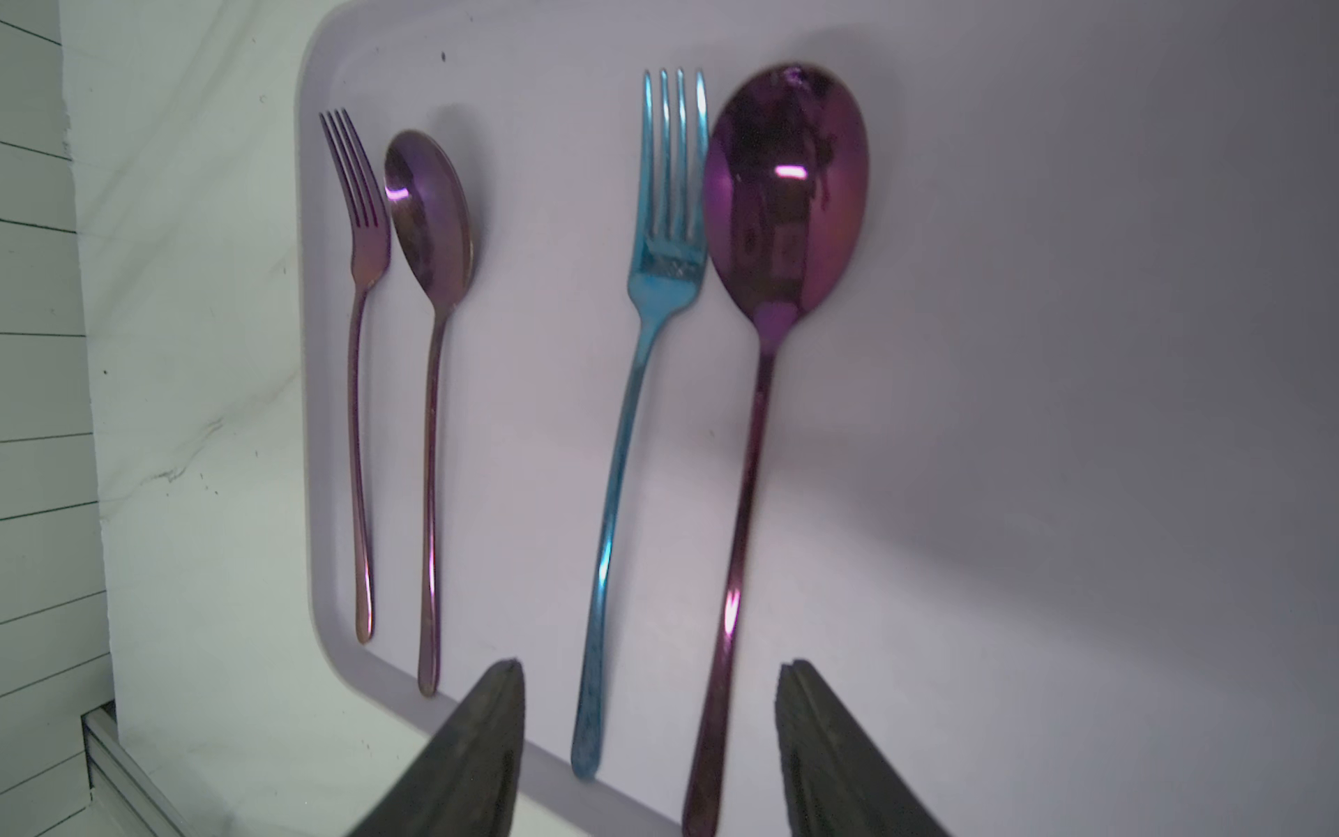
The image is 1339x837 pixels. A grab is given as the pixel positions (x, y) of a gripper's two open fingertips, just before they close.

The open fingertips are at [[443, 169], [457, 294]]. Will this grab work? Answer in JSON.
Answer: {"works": false, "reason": "too_narrow"}

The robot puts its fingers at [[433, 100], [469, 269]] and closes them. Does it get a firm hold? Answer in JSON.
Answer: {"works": false, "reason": "slips"}

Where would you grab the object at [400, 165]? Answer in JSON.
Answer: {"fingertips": [[407, 279], [495, 152]]}

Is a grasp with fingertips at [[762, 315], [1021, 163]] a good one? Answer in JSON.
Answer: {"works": false, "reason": "finger_hits_object"}

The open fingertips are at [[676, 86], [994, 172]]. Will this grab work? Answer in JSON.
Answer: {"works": true}

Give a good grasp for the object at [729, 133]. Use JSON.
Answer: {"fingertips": [[686, 233], [910, 158]]}

